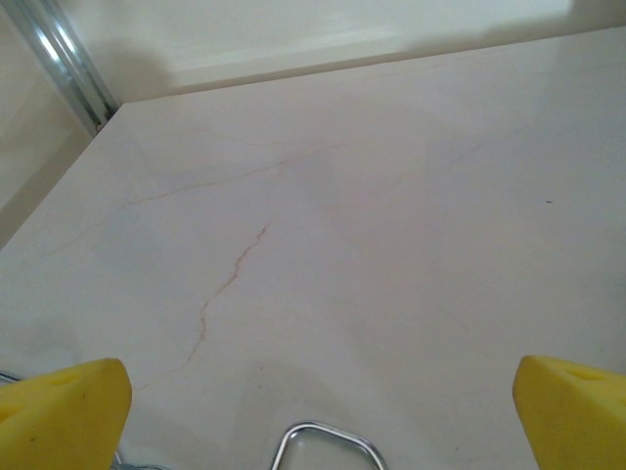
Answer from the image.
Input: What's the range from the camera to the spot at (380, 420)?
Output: From where the picture was taken, the spot at (380, 420) is about 153 mm away.
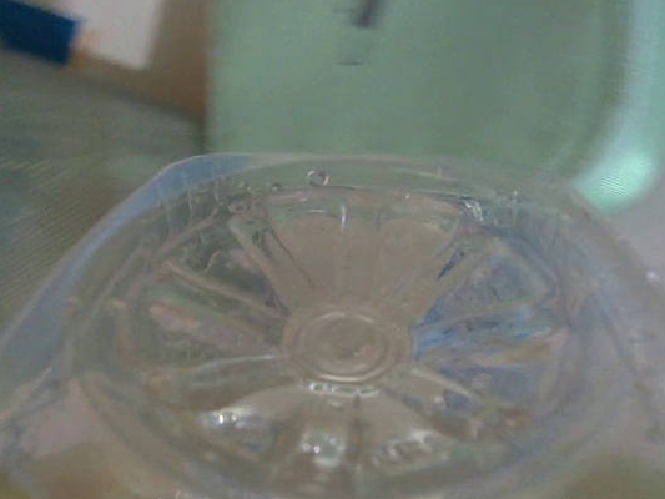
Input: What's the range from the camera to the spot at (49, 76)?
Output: From where the picture was taken, the spot at (49, 76) is about 304 mm away.
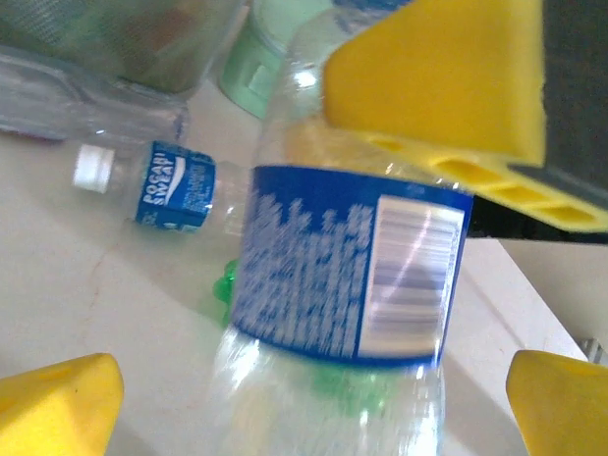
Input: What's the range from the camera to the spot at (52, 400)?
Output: From where the picture was taken, the spot at (52, 400) is about 73 mm away.
